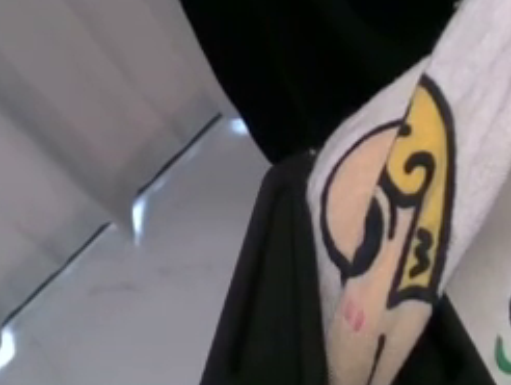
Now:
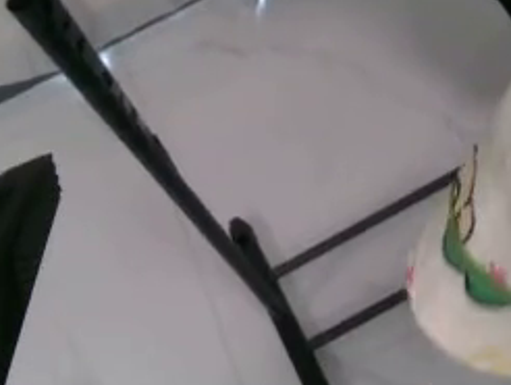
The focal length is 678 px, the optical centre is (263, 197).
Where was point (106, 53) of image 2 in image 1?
[8, 328]
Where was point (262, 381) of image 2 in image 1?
out of view
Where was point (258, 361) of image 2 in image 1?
out of view
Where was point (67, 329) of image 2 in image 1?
out of view
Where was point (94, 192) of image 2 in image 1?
out of view
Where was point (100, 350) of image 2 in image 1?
out of view
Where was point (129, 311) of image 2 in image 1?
out of view
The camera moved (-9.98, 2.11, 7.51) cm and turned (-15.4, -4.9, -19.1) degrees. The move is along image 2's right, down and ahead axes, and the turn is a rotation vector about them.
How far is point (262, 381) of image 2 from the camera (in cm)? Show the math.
Match in image 1: out of view, so can't triangulate
Estimated depth ≈ 111.0 cm
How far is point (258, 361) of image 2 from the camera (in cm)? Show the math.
Match in image 1: out of view, so can't triangulate
Estimated depth ≈ 112.8 cm
